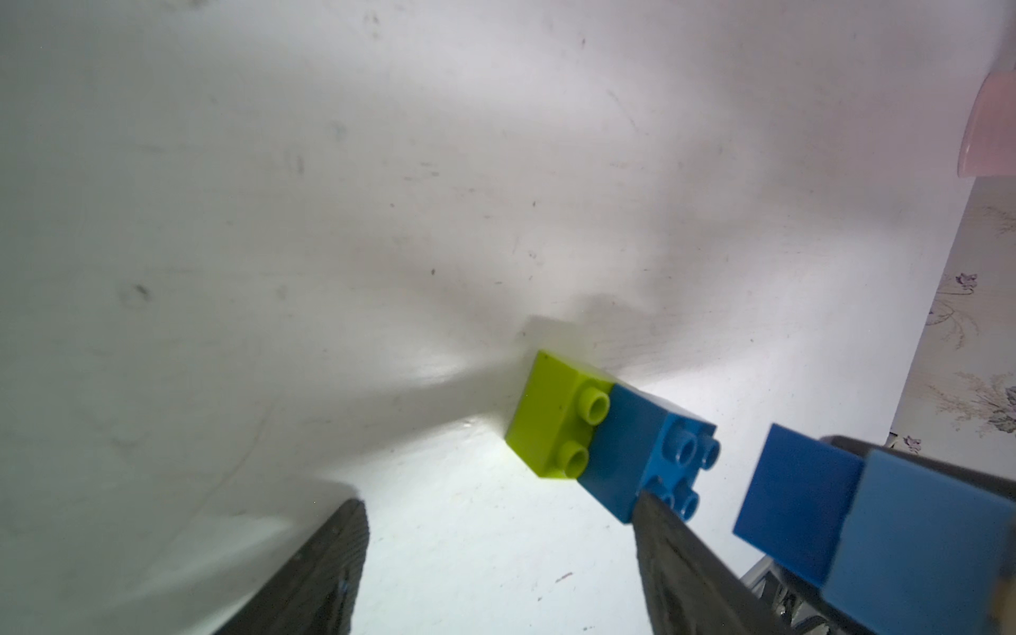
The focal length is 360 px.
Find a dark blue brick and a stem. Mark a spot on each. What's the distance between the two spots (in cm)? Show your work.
Dark blue brick: pixel (797, 500), depth ≈ 9.1 cm
Stem: pixel (609, 440), depth ≈ 10.3 cm
Offset across the image ≈ 4.6 cm
Depth offset = 10.3 - 9.1 = 1.2 cm
Straight-line distance = √(offset across the image² + depth offset²) = √(4.6² + 1.2²) = 4.8 cm
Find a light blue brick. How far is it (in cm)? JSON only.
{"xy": [923, 550], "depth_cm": 7.1}
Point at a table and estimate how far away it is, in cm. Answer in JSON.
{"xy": [274, 219], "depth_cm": 6.9}
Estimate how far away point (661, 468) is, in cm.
9.8
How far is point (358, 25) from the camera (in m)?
0.068
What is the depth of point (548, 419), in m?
0.107
